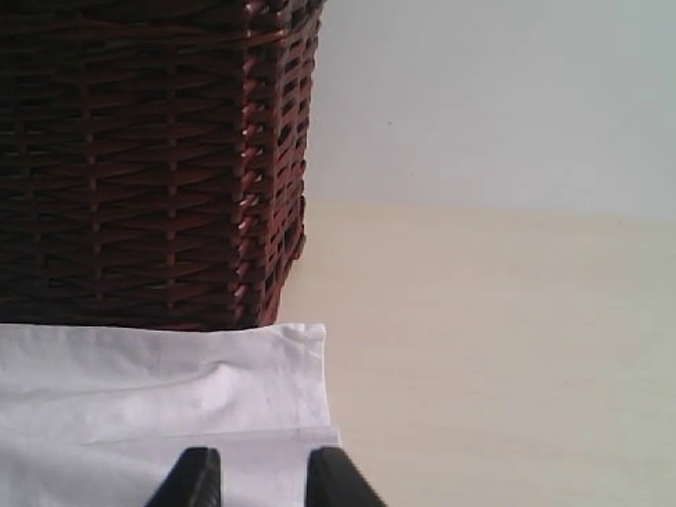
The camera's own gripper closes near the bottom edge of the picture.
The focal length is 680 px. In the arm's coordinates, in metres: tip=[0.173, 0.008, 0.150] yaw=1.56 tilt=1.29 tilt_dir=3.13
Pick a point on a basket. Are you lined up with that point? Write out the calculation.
Basket: at (42, 160)
Spot straight below the gripper: below the picture
Gap right in the picture ≈ -0.116 m
Gap up in the picture ≈ 0.270 m
Picture right, in the arm's axes = (cos(yaw), sin(yaw)) = (cos(1.56), sin(1.56)) = (0.011, 1.000)
Picture up, in the arm's axes = (-sin(yaw), cos(yaw)) = (-1.000, 0.011)
Move = gap right × picture right + gap up × picture up = -0.116 × (0.011, 1.000) + 0.270 × (-1.000, 0.011) = (-0.271, -0.113) m
Target = tip + move = (0.173, 0.008) + (-0.271, -0.113) = (-0.098, -0.105) m
Distance to move = √((-0.271)² + (-0.113)²) = 0.294 m
Lined up (within 0.02 m)? 0.294 ≥ 0.02, so no
